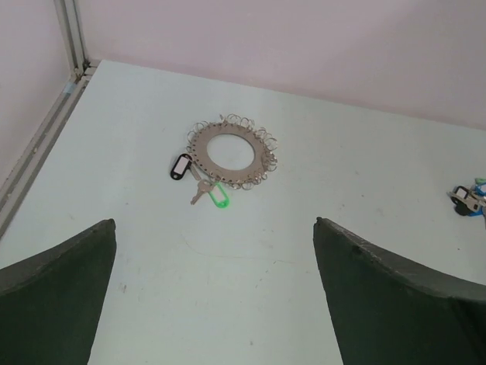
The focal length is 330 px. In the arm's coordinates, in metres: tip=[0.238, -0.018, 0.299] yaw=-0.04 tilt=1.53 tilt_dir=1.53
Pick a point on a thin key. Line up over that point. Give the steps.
Thin key: at (205, 186)
Spot straight below the gripper: (183, 360)
Error right in the image ≈ 0.019 m
Error up in the image ≈ 0.251 m
Image right, in the arm's axes = (cos(yaw), sin(yaw)) = (cos(-0.04), sin(-0.04)) = (0.999, -0.040)
Image up, in the arm's axes = (-sin(yaw), cos(yaw)) = (0.040, 0.999)
Move = error right * image right + error up * image up = 0.019 * (0.999, -0.040) + 0.251 * (0.040, 0.999) = (0.029, 0.250) m
Goal = tip + move = (0.238, -0.018) + (0.029, 0.250) = (0.267, 0.232) m
Distance to move = sqrt(0.029^2 + 0.250^2) = 0.252 m
Lined up before the move (within 0.02 m)? 0.252 >= 0.02, so no
